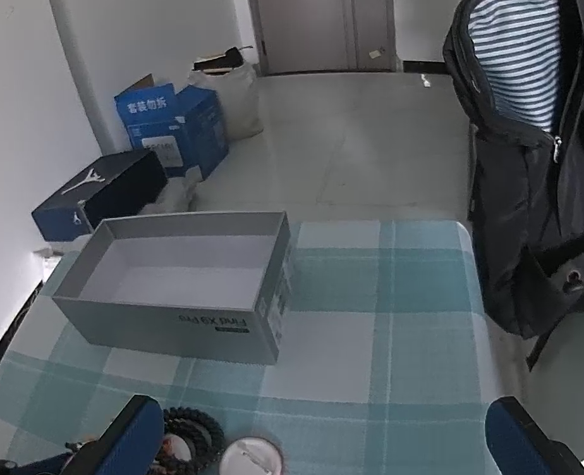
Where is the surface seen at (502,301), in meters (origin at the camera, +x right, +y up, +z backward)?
(0.233, -0.067, -0.385)

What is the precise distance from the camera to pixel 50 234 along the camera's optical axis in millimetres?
959

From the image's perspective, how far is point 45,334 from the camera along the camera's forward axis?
1.058 ft

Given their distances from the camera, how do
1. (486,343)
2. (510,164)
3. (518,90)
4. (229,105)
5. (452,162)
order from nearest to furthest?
(486,343)
(518,90)
(510,164)
(452,162)
(229,105)

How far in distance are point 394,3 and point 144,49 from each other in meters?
1.36

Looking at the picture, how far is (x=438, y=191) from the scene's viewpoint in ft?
3.65

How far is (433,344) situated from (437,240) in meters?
0.11

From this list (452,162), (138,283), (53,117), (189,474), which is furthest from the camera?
(452,162)

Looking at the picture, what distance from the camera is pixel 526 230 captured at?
1.091 feet

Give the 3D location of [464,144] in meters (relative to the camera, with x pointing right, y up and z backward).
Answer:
(0.629, 0.361, -1.325)

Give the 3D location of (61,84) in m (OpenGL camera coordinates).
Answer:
(-0.723, 0.496, -1.001)

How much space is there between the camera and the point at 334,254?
336 mm

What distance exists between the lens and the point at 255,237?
313 mm

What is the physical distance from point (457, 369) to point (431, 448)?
0.191 ft

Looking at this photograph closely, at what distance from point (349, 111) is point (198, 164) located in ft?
2.42

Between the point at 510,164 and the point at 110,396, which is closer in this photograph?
the point at 110,396

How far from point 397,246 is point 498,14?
217 mm

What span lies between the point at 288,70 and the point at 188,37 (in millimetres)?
820

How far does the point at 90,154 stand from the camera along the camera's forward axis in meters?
1.17

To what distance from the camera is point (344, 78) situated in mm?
2093

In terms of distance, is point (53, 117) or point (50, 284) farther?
point (53, 117)

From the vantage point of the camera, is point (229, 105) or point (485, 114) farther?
point (229, 105)

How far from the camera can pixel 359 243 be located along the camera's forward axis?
0.34m
